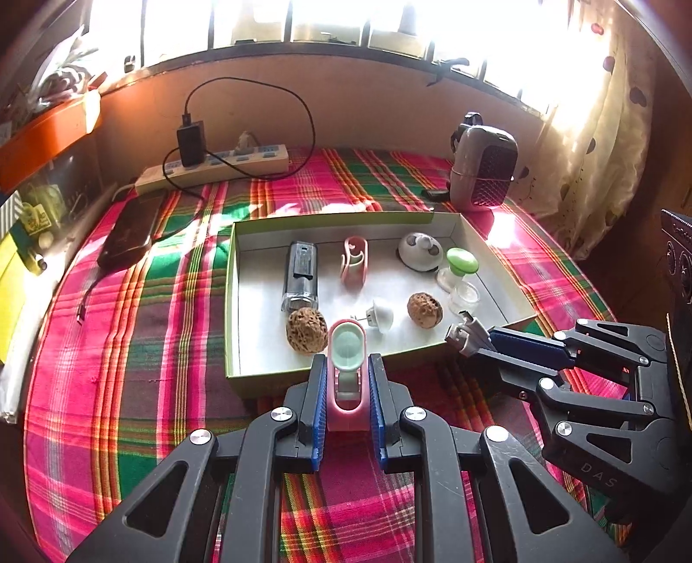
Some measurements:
i need the depth for pixel [467, 259]
(A) 0.225 metres
(B) 0.457 metres
A
i need the depth for pixel [368, 522]
(A) 0.113 metres
(B) 0.169 metres
A
i need the depth for pixel [422, 109]
(A) 0.438 metres
(B) 1.855 metres
(C) 0.902 metres
A
i need the depth for pixel [351, 67]
(A) 0.677 metres
(B) 0.353 metres
B
i need the depth for pixel [447, 324]
(A) 0.133 metres
(B) 0.214 metres
B
i need the depth for pixel [470, 121]
(A) 0.303 metres
(B) 0.045 metres
(C) 0.085 metres
(D) 0.161 metres
A
What's the camera's distance to pixel [504, 184]?
(A) 0.331 metres
(B) 0.654 metres
A
how far away is pixel [467, 259] from pixel [447, 324]
(A) 0.064 metres
(B) 0.030 metres
(C) 0.014 metres
A
